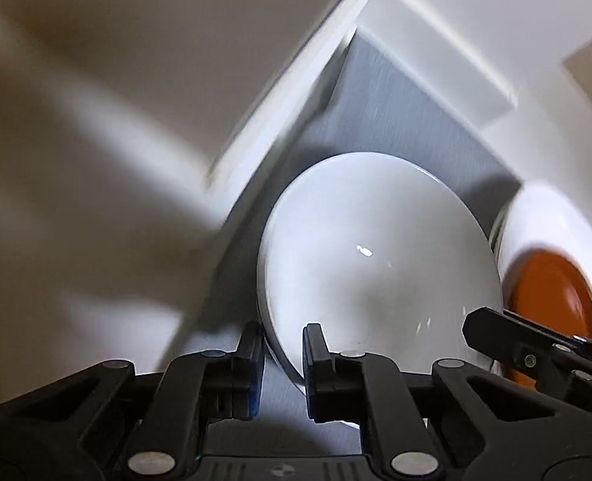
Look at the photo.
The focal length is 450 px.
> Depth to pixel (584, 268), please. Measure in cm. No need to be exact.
Estimated at 31 centimetres.
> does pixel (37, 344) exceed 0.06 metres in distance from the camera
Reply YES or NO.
YES.
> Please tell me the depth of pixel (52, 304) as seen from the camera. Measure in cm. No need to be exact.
16 centimetres from the camera.
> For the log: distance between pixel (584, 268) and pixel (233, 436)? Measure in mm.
approx 301 millimetres
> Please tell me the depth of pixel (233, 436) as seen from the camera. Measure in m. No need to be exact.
Pixel (233, 436) sits about 0.17 metres away.
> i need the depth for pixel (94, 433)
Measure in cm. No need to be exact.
Approximately 7 centimetres.
